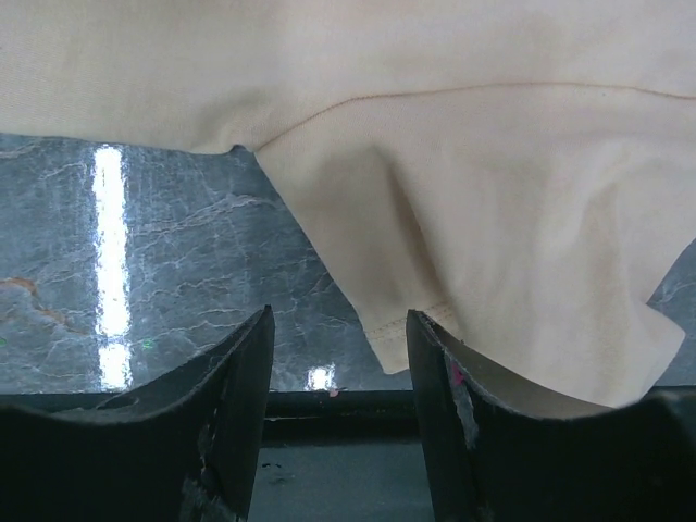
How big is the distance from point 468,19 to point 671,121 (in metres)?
0.100

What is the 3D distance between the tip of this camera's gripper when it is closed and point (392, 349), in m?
0.028

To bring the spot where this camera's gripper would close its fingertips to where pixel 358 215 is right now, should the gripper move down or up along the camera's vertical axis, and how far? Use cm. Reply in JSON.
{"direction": "up", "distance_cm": 3.7}

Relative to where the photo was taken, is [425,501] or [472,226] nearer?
[472,226]

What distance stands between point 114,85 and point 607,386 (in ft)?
0.704

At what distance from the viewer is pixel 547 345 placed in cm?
16.4

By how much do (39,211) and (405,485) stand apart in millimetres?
177

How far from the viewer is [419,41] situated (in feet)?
0.500

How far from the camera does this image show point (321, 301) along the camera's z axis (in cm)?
16.3

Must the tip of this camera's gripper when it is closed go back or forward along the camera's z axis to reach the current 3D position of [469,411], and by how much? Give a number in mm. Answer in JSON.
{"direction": "back", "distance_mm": 72}

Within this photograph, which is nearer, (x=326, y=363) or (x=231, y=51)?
(x=231, y=51)

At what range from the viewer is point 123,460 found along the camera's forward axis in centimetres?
5.0

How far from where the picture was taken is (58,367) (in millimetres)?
149

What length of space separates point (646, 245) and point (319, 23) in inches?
6.53

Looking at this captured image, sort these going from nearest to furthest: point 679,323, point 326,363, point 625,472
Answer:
point 625,472 → point 326,363 → point 679,323

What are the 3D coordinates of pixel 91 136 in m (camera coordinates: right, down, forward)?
(-0.084, -0.041, 0.138)

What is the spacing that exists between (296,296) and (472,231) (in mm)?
69

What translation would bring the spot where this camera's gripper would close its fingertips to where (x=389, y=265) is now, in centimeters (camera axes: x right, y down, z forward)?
(1.8, -1.9, 0.7)

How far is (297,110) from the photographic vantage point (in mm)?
148

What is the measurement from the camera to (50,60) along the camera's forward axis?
0.433 feet

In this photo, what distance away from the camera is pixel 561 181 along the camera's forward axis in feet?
0.531

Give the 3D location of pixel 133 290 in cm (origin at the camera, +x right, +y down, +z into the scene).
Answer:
(-7.5, 1.0, 15.0)

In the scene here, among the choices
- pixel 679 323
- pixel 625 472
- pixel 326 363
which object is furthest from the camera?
pixel 679 323

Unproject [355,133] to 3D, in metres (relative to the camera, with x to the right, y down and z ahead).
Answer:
(0.003, -0.043, 0.143)

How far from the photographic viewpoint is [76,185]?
140mm

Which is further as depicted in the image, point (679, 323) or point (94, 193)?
point (679, 323)

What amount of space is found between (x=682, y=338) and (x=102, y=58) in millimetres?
253
